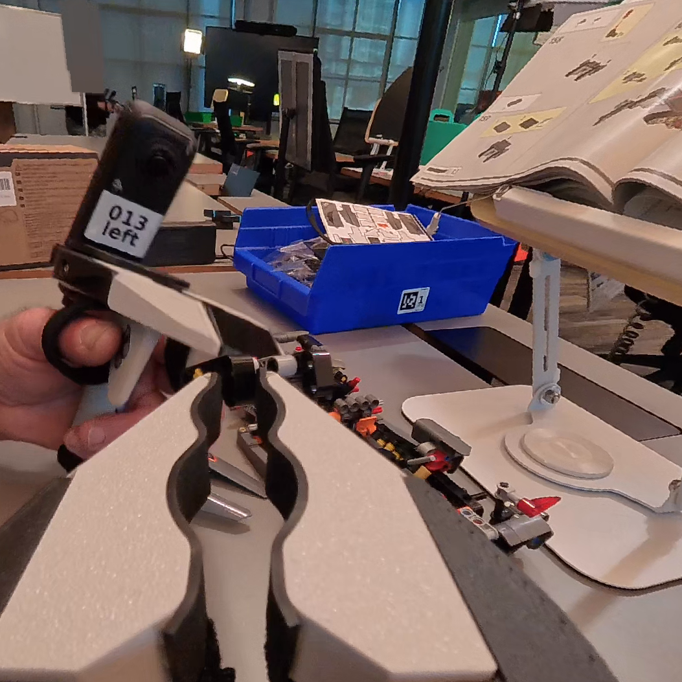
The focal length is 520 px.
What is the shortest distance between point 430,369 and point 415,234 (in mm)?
301

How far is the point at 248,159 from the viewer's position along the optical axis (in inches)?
192.73

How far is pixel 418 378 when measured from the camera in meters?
0.540

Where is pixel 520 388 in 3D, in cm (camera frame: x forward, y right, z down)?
(54.3, 16.6, 5.1)

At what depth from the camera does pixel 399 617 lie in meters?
0.068

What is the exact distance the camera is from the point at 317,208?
2.554 feet

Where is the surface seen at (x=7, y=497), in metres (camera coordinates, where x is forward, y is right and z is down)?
(0.287, -0.211, 0.098)

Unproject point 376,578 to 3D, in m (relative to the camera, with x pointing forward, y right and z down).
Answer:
(0.073, 0.005, 0.034)

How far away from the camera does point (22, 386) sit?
0.261m

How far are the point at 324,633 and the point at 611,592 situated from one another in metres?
0.308

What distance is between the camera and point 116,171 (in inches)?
11.18

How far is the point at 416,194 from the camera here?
280.1 centimetres

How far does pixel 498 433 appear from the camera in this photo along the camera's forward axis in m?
0.452

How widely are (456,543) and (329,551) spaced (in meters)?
0.020

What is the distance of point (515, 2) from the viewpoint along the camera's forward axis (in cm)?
226.6

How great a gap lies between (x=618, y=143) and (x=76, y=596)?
1.265 feet
